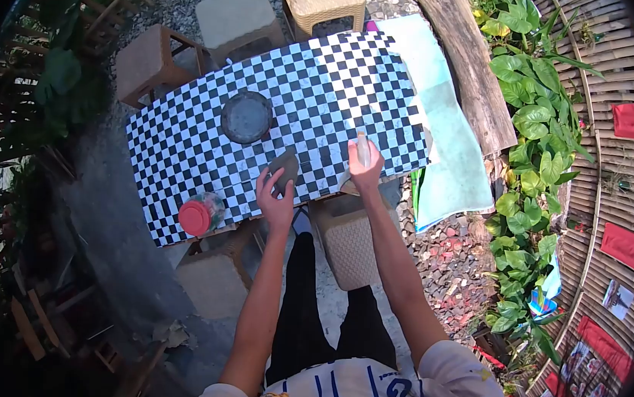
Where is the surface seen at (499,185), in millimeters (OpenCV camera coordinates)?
(1060, -72, 1062)

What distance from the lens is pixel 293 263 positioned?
0.987m

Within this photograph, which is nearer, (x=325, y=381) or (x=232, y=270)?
(x=325, y=381)

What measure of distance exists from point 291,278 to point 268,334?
52.5 centimetres

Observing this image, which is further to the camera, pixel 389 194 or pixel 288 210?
pixel 389 194

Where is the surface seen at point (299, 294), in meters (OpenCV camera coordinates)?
(-0.066, 0.357, 0.822)

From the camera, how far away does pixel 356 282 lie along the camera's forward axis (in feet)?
2.881

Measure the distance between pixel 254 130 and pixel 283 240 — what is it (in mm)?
350

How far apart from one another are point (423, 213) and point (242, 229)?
3.095 feet

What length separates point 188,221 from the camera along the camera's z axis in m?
0.663

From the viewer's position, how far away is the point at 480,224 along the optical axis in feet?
3.952

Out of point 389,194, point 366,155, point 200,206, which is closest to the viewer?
point 366,155

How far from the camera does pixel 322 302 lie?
4.540ft

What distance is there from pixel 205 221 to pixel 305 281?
469 mm

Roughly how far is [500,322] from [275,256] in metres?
1.774

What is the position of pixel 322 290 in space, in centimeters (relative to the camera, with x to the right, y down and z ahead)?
(3.1, 56.5, 137.6)

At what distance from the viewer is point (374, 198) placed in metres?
0.518

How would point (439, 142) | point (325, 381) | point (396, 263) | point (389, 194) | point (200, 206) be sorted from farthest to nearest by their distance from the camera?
point (389, 194) → point (439, 142) → point (200, 206) → point (396, 263) → point (325, 381)

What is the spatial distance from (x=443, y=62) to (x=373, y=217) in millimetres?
1054

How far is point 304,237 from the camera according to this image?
1.195 m

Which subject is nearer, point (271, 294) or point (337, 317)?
point (271, 294)

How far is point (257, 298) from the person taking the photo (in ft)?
1.373

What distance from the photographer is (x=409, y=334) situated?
33.6 cm
